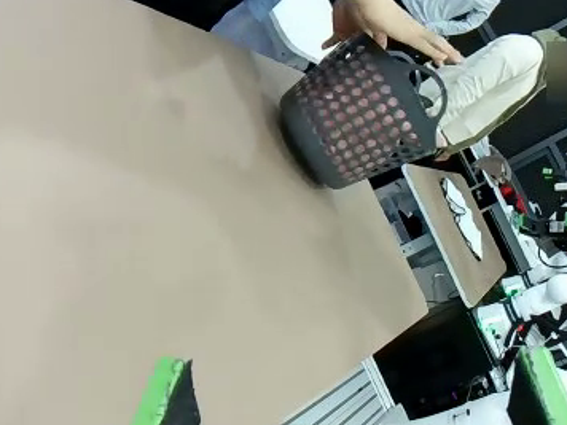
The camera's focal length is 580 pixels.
1. What's the as-the-crow-flies distance from the basket at (360,112) to the spot at (171,150)?
approximately 334 mm
2. What's the as-the-crow-flies distance from the spot at (387,207) to the spot at (244,276)?
approximately 1829 mm
3. What's the as-the-crow-flies distance from the spot at (448,217) to the spot at (217,66)?
approximately 1671 mm
4. What's the as-the-crow-flies distance from the spot at (515,0) to the spot at (309,239)?
approximately 4657 mm
